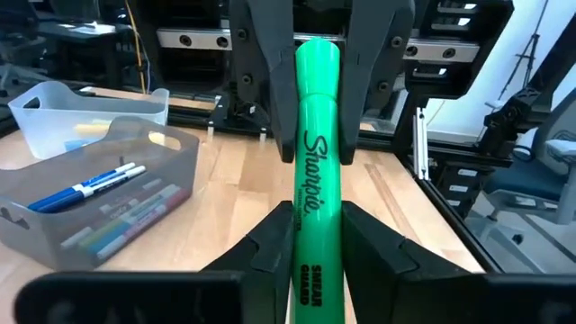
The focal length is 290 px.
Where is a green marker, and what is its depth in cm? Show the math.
Position in the image: (317, 274)
Endpoints: (295, 182), (339, 181)
Apparent size = √((339 - 295)² + (182 - 181)²) = 44 px
Physical size ≈ 1.5 cm
Depth = focal length × physical size / apparent size = 290 × 1.5 / 44 = 9.9 cm
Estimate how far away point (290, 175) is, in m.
0.500
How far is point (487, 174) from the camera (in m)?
0.680
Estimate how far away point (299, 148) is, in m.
0.106
